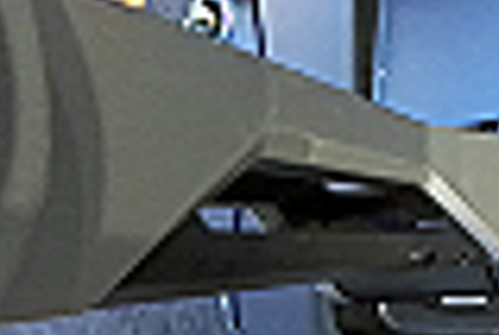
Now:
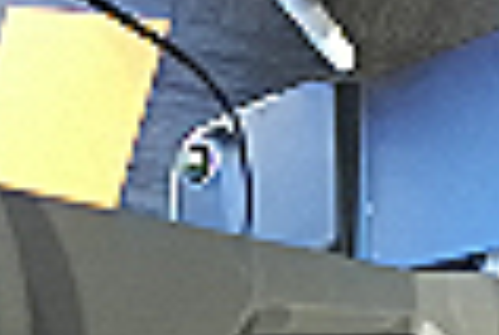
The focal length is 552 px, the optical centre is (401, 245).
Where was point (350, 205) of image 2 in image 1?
[366, 68]
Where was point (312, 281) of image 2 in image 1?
[321, 116]
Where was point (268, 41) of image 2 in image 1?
out of view
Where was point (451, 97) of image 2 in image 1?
out of view
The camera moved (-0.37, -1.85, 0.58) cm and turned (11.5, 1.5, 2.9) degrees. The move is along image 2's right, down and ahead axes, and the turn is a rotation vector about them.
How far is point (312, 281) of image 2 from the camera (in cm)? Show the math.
Match in image 1: (321, 116)
Lens distortion: small
With the camera's turn undone = (321, 116) rotated by (-11.5, -1.5, -2.9) degrees = (305, 233)
Disparity in y = 233 - 281 = -48 px
Pixels from centre = 233 - 245 = -12 px
Depth = (focal length · move down - pixels from centre · move ahead) / disparity = (552 · (-1.85) - (-12) · 0.58) / (-48) = (-1021.2 - (-6.96)) / (-48) = -1014.24 / (-48) = 21.1 cm
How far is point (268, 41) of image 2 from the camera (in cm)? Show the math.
Match in image 1: out of view, so can't triangulate
Depth by eye ≈ 101.7 cm
